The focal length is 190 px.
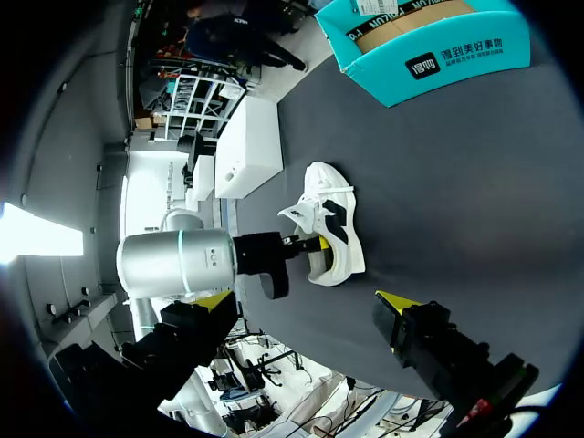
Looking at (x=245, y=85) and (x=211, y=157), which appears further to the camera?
(x=245, y=85)

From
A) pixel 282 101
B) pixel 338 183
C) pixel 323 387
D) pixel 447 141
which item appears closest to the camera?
pixel 447 141

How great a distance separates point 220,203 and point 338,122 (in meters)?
1.11

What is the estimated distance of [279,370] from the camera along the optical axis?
92.42 inches

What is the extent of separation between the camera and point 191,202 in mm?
2253

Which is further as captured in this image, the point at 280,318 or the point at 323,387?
the point at 323,387

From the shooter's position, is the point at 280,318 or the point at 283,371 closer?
the point at 280,318

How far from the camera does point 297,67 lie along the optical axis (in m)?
1.63

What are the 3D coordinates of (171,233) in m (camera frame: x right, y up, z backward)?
(-0.198, -0.013, -0.231)

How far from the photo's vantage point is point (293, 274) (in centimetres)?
61.1

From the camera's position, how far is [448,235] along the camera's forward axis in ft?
0.87

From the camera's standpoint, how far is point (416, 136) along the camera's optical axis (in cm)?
29.5

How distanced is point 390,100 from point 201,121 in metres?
4.55

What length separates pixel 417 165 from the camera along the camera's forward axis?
0.30 m

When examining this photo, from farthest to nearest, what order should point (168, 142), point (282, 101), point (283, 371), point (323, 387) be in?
point (168, 142) > point (283, 371) > point (323, 387) > point (282, 101)

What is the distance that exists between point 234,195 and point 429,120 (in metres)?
0.80

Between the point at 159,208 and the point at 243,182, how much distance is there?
4.28 metres

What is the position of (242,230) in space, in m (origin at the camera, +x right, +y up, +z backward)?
(-0.321, -0.029, -0.932)

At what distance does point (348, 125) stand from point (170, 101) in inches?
154.27

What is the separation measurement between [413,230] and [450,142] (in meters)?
0.18

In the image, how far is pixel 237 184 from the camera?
69.9cm

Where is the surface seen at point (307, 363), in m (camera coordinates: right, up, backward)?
(0.014, -1.641, -1.832)

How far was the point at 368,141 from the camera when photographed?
380 mm
